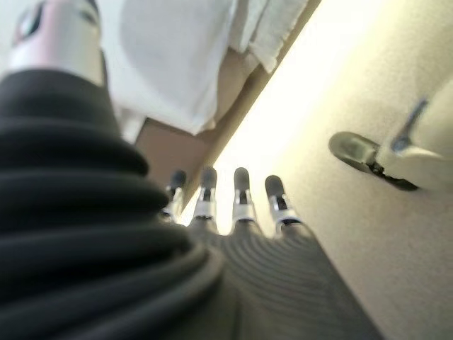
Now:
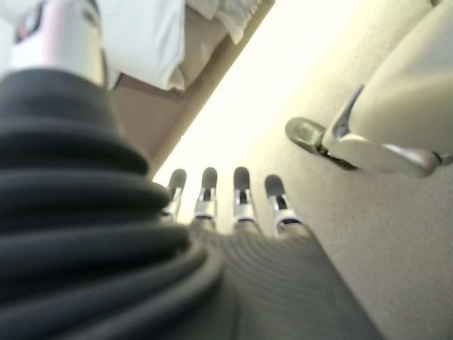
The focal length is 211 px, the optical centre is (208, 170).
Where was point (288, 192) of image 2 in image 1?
[336, 216]
